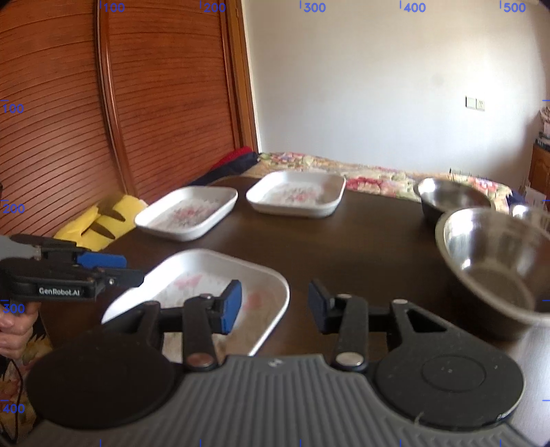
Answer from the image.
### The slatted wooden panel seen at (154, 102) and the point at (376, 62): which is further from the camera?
The point at (376, 62)

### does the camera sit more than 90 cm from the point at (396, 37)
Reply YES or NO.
YES

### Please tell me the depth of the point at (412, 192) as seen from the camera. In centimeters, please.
~102.5 cm

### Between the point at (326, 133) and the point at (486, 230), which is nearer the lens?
The point at (486, 230)

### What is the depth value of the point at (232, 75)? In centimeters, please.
~116.0 cm

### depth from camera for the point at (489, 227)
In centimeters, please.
~21.6 cm

